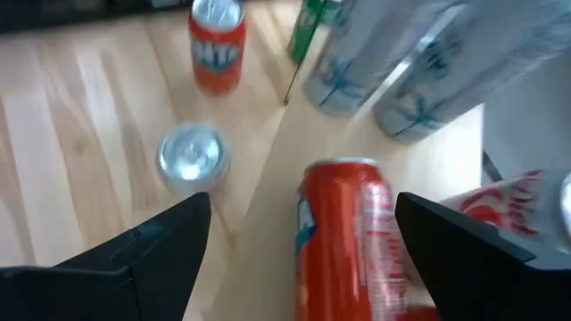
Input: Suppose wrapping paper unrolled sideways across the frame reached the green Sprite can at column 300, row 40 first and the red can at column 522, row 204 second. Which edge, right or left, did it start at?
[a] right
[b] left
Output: b
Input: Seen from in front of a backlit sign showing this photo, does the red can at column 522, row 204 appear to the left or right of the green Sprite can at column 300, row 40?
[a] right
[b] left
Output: a
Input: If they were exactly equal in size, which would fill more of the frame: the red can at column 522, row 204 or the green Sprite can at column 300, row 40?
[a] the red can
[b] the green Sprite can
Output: a
